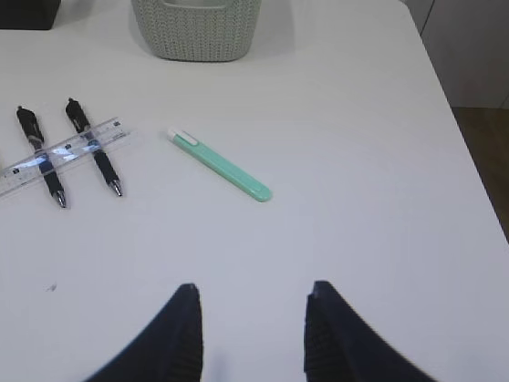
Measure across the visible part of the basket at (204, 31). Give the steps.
Physical span ≈ 13.1 cm
Edge pixels: (140, 30), (254, 30)
Span in pixels = 254 - 140 = 114 px
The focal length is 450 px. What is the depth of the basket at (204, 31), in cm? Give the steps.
Distance from the camera = focal length * physical span / span in pixels = 450 * 13.1 / 114 = 51.7 cm
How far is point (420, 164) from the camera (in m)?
0.464
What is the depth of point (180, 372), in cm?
8.7
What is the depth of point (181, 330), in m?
0.090
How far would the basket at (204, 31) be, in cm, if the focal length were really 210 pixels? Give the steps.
Distance from the camera = focal length * physical span / span in pixels = 210 * 13.1 / 114 = 24.1 cm
